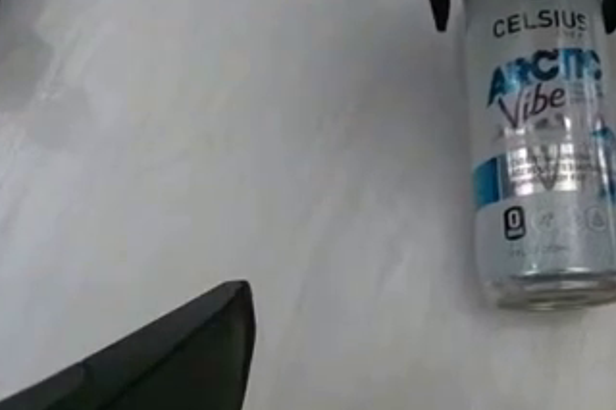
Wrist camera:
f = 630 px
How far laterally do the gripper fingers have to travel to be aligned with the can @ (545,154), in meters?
right: 0.041

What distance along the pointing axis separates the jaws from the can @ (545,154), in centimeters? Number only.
11.5

